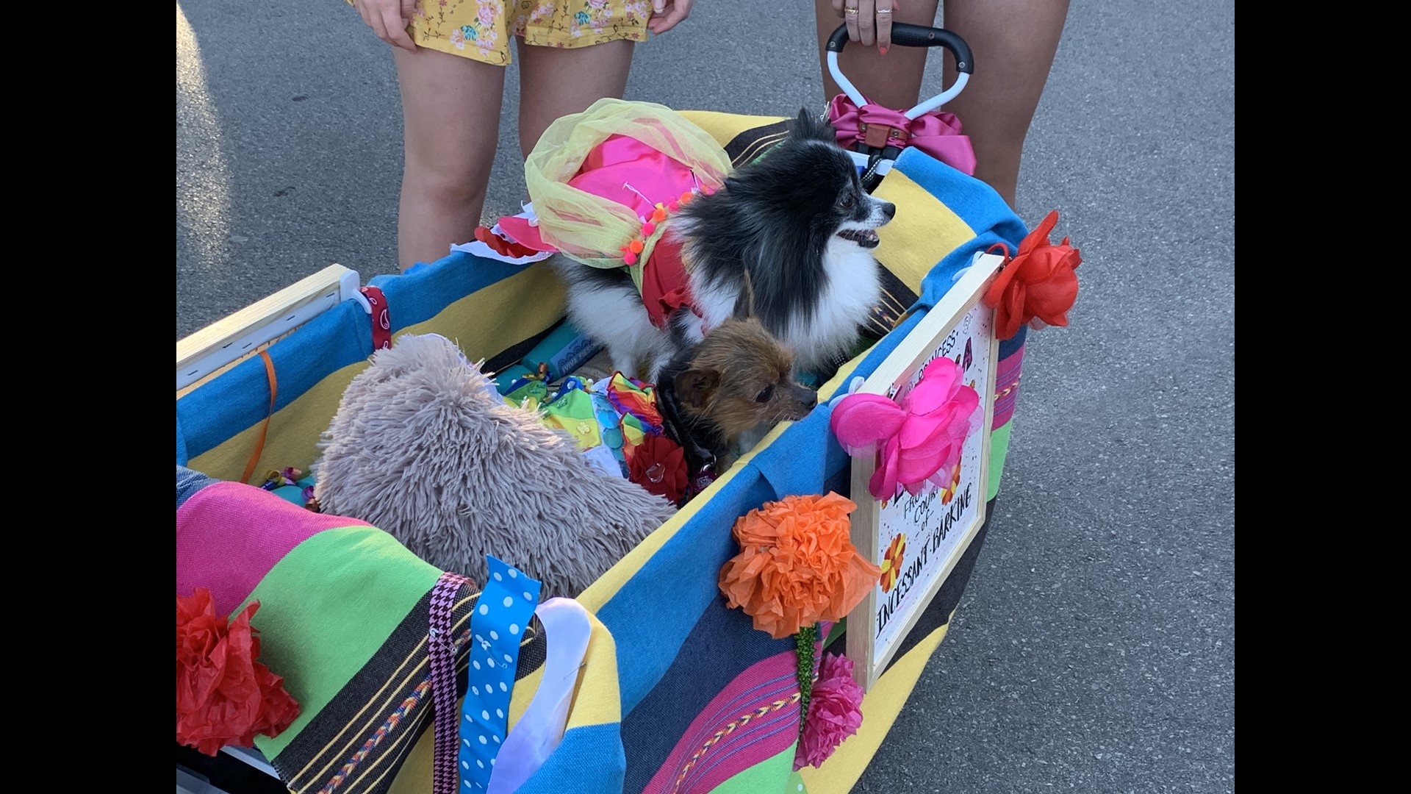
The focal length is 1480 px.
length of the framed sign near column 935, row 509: 0.49m
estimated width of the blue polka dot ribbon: 0.03m
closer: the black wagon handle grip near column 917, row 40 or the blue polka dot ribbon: the blue polka dot ribbon
